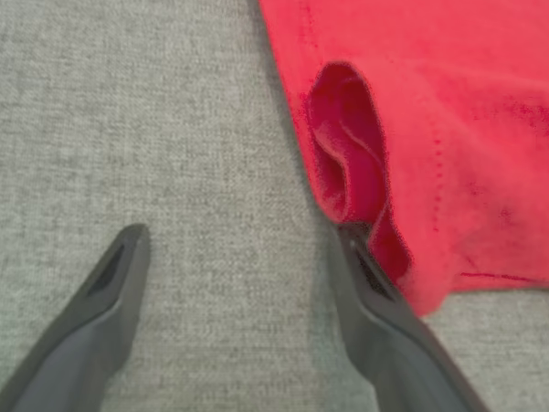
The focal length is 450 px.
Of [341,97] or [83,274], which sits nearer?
[83,274]

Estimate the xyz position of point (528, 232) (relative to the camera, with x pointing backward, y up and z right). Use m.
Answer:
(-0.111, -0.006, 0.059)

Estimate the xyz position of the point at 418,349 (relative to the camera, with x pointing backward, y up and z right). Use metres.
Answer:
(-0.075, -0.023, 0.023)

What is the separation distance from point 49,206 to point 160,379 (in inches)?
1.76

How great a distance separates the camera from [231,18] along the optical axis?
0.136 meters

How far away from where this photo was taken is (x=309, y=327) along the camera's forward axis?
0.326ft

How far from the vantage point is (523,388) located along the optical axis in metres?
0.108

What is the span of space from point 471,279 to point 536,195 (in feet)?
0.081

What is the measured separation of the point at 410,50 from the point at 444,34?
0.020m

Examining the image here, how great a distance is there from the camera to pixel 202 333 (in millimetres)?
92

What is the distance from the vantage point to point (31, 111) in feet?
0.339

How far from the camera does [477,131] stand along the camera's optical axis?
0.382 feet

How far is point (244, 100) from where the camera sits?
4.81 inches

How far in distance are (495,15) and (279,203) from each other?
12.2 cm

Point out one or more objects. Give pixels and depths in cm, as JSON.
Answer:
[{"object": "small pocket", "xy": [349, 140], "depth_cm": 10.9}]

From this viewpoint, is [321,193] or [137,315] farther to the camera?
[321,193]

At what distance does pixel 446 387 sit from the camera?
0.227 feet
